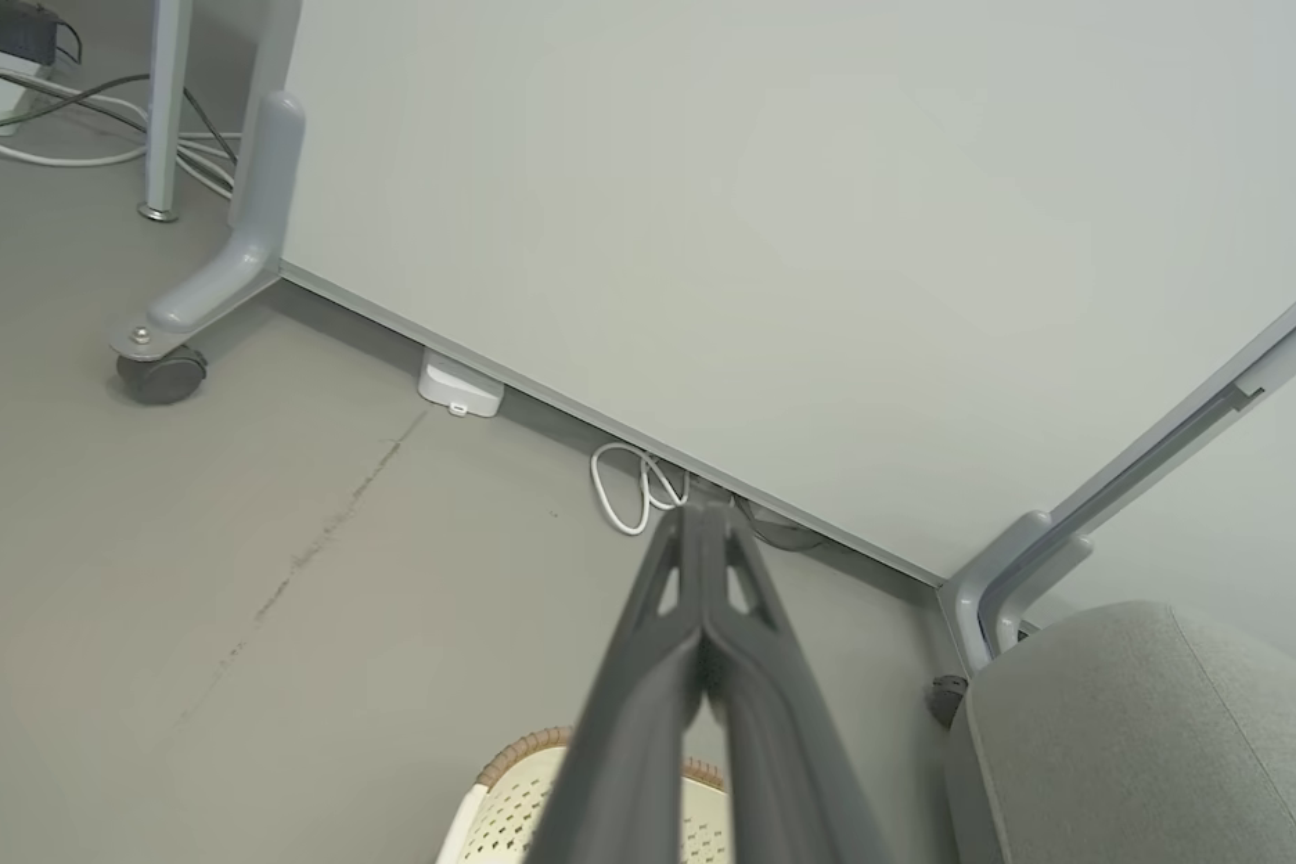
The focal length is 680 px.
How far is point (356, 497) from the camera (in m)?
0.636
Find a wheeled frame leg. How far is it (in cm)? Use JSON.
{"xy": [238, 274], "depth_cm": 65.0}
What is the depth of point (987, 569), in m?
0.929
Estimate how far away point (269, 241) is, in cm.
67.1
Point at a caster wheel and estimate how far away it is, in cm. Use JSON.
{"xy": [164, 378], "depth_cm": 58.1}
